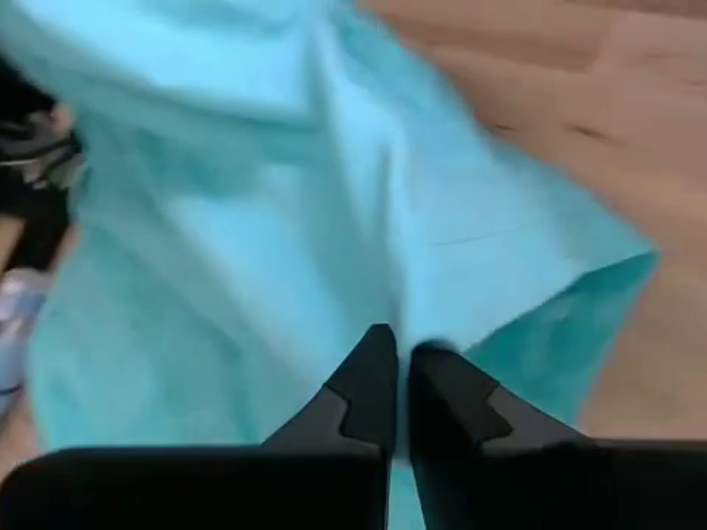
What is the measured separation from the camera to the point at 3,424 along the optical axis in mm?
554

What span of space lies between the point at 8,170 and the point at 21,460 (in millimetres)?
322

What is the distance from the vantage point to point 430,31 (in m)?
0.350

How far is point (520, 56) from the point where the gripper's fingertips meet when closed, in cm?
26.9

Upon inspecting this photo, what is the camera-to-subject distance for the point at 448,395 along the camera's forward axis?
0.228 ft

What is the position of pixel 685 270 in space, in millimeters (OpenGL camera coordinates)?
(165, -3, -235)

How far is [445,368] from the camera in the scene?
3.11 inches

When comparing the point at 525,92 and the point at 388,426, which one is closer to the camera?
the point at 388,426

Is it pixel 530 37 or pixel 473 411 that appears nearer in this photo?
pixel 473 411

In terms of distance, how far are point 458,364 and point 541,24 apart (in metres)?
0.299

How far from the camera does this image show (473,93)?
320 mm

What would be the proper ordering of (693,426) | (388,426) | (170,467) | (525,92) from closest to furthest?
(170,467) < (388,426) < (693,426) < (525,92)

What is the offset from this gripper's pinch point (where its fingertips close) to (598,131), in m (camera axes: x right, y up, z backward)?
(0.129, 0.095, -0.162)

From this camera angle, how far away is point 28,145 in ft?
1.920

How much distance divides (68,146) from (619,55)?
594mm

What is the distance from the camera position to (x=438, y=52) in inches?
13.48

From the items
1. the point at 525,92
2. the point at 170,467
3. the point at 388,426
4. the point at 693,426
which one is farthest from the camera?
the point at 525,92

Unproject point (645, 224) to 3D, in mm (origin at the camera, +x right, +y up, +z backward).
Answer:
(153, 21, -249)

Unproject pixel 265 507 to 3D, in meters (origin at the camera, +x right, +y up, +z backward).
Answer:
(-0.006, -0.018, -0.035)

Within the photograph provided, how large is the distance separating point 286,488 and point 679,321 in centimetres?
25.6

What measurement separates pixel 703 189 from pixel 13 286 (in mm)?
602

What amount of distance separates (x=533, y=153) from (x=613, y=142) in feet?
0.140

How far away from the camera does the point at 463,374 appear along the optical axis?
0.251ft

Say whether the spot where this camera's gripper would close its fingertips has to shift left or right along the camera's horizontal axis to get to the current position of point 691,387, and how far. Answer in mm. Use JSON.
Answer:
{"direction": "right", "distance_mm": 149}

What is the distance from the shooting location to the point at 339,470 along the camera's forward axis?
3.4cm

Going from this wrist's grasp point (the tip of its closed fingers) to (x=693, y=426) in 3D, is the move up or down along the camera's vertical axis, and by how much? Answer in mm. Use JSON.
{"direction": "down", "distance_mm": 56}

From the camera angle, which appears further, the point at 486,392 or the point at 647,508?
the point at 486,392
